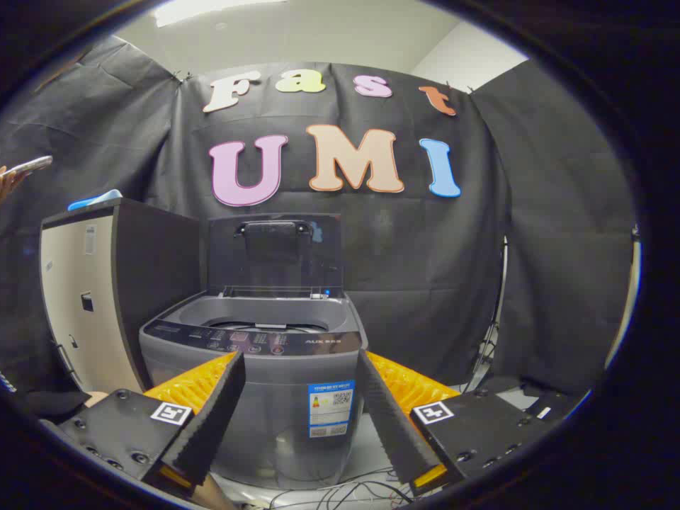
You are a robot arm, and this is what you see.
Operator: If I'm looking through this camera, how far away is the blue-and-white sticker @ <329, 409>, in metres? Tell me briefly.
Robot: The camera sees the blue-and-white sticker @ <329, 409> at a depth of 0.252 m.
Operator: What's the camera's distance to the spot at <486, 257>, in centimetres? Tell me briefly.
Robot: From the viewpoint of this photo, the spot at <486, 257> is 83.8 cm away.
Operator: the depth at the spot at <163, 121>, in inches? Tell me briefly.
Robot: The distance from the camera to the spot at <163, 121> is 24.1 in.
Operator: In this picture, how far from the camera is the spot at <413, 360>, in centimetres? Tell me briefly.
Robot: The camera is separated from the spot at <413, 360> by 79.5 cm.
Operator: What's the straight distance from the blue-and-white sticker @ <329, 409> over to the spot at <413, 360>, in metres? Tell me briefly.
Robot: The blue-and-white sticker @ <329, 409> and the spot at <413, 360> sit about 0.664 m from each other.
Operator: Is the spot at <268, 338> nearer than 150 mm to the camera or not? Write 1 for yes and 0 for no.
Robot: 0
